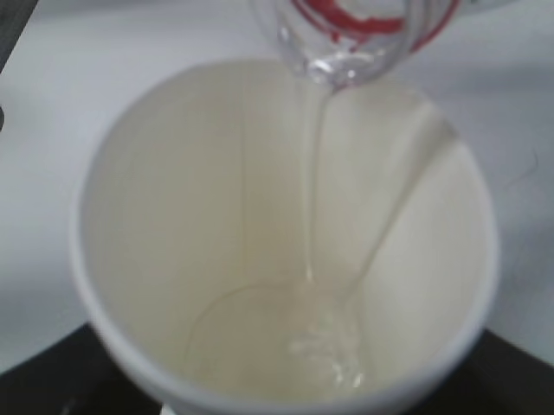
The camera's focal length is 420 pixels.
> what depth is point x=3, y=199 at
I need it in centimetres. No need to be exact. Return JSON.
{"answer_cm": 28}
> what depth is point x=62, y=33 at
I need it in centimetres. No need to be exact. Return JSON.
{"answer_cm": 40}
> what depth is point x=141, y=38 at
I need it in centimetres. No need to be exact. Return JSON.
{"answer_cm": 38}
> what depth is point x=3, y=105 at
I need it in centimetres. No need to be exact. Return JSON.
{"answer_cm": 34}
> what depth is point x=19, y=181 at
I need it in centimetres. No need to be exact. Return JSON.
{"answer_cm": 29}
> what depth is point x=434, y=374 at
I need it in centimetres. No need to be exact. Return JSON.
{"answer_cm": 7}
